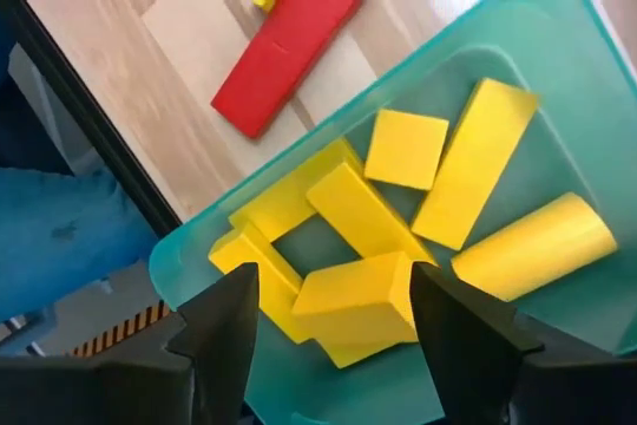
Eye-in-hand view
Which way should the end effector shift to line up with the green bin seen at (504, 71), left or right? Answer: right
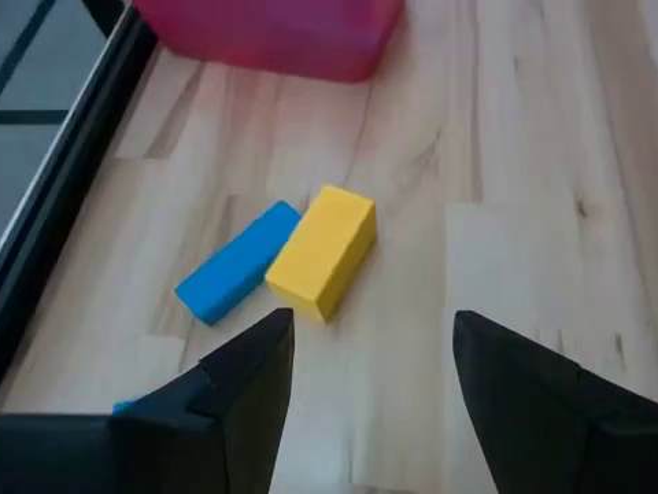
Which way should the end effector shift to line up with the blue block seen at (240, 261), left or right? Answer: left
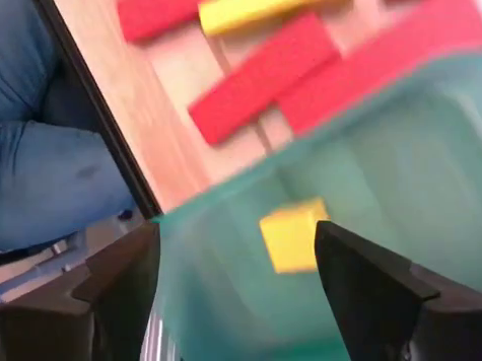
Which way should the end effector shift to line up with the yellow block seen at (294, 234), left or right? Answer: right
